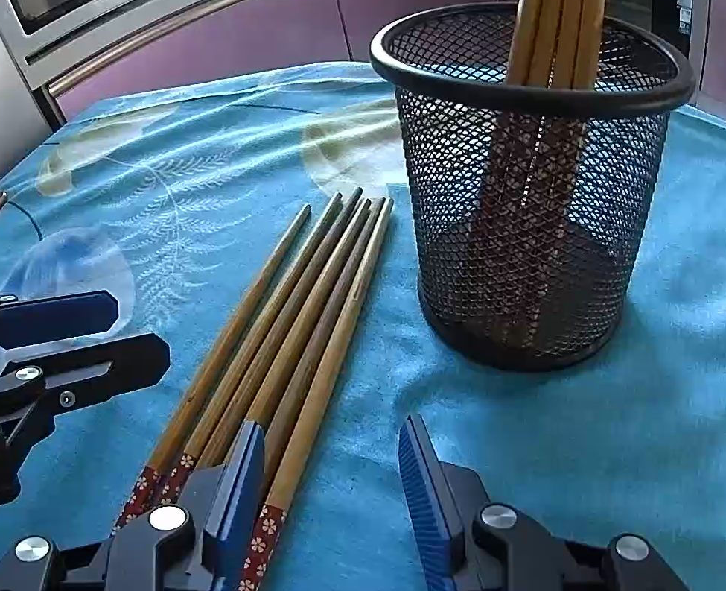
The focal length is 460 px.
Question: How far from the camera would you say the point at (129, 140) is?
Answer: approximately 13.4 inches

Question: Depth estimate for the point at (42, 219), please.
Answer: approximately 11.4 inches

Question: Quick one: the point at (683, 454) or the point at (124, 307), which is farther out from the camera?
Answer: the point at (124, 307)

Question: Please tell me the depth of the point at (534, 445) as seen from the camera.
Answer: approximately 5.0 inches

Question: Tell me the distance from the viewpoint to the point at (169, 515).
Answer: approximately 2.9 inches

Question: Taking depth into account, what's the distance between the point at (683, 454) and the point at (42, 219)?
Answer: approximately 16.0 inches

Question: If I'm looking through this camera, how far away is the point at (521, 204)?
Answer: approximately 4.1 inches

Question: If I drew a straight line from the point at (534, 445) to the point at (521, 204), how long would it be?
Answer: approximately 2.8 inches

